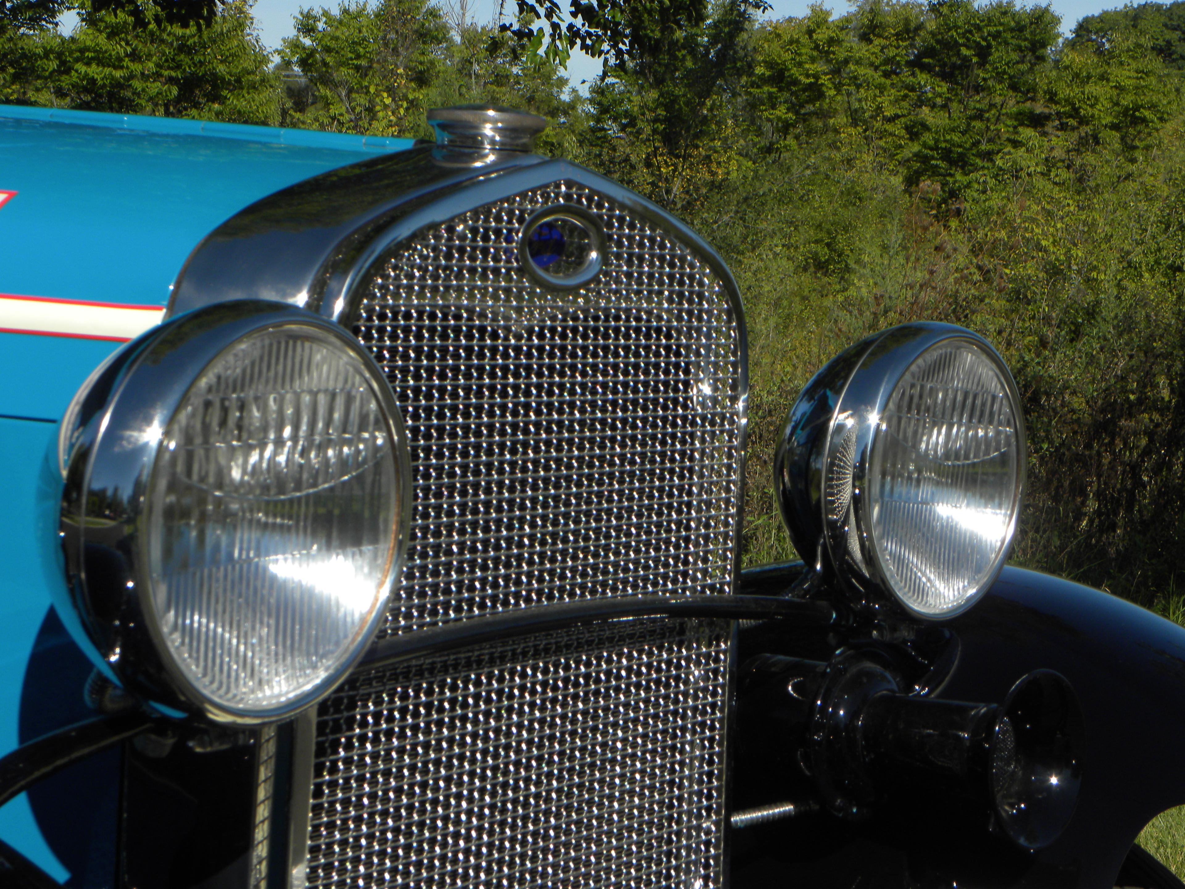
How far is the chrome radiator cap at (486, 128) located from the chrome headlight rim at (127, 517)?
398 mm.
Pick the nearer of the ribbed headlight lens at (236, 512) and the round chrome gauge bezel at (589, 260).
The ribbed headlight lens.
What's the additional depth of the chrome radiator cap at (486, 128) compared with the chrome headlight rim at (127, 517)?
262 mm.
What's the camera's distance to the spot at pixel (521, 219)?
1093 mm.
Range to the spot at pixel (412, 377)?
1051 mm.
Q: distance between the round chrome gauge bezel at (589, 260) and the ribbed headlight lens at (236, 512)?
318 mm.
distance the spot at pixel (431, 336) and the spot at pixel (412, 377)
30 mm.
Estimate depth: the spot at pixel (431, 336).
1062 mm.
